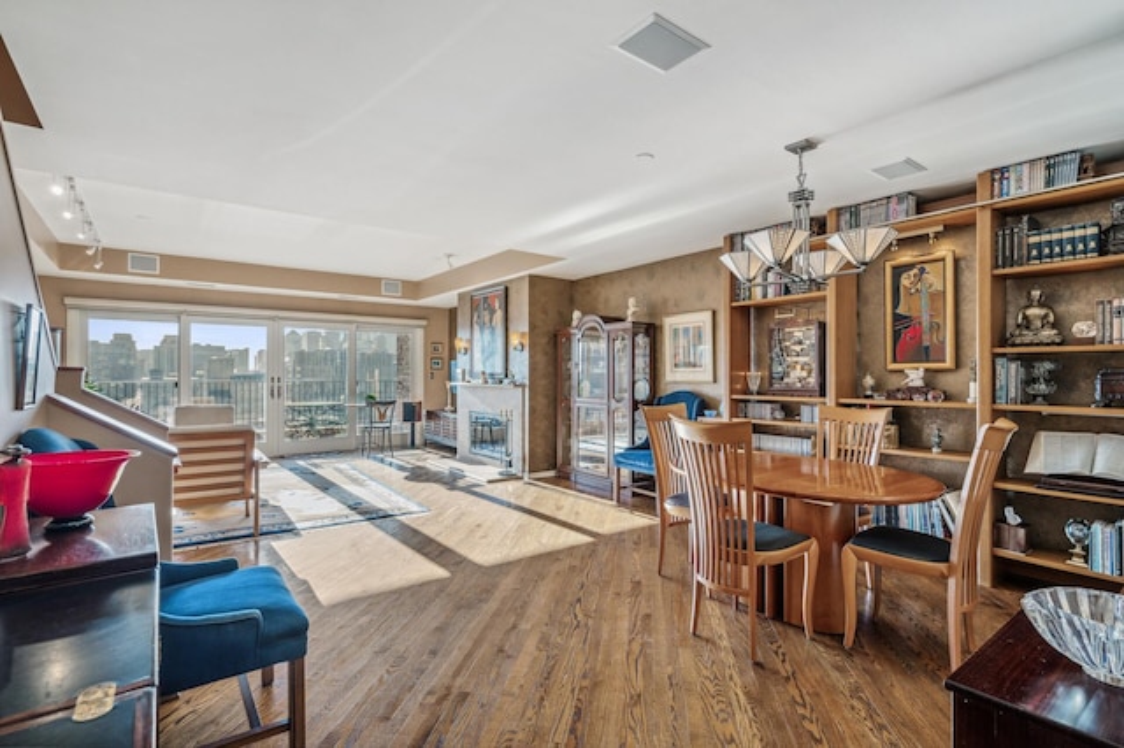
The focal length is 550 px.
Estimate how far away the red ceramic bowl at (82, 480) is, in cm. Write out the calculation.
Endpoints: (28, 461), (138, 456)
True size ≈ 30.5 cm
Size in the image = √((138 - 28)² + (461 - 456)²) = 110 px
Depth = focal length · true size / size in the image = 550 · 30.5 / 110 = 152.5 cm
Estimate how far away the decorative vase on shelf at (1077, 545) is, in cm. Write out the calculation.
Endpoints: (1077, 518), (1074, 565)
True size ≈ 28.0 cm
Size in the image = √((1077 - 1074)² + (565 - 518)²) = 47 px
Depth = focal length · true size / size in the image = 550 · 28.0 / 47 = 327.7 cm
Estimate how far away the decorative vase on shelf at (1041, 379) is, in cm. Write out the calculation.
Endpoints: (1041, 360), (1041, 404)
True size ≈ 28.3 cm
Size in the image = 404 - 360 = 44 px
Depth = focal length · true size / size in the image = 550 · 28.3 / 44 = 353.8 cm
